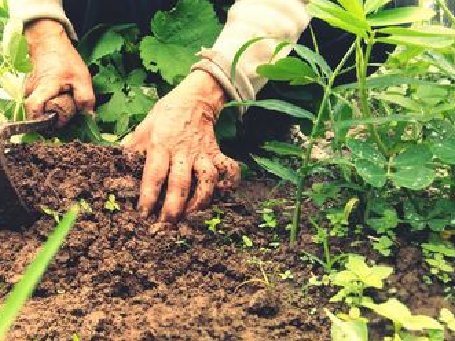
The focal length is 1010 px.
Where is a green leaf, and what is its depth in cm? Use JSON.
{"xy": [29, 279], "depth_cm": 64.7}
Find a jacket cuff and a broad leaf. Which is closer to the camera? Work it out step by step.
Jacket cuff: pixel (224, 77), depth ≈ 128.7 cm
Broad leaf: pixel (275, 107), depth ≈ 112.6 cm
Comparison: 112.6 < 128.7
Closer: broad leaf
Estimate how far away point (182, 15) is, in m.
1.466
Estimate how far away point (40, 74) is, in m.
1.393
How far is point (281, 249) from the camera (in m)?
1.125
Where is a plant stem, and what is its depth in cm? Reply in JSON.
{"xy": [311, 146], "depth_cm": 110.5}
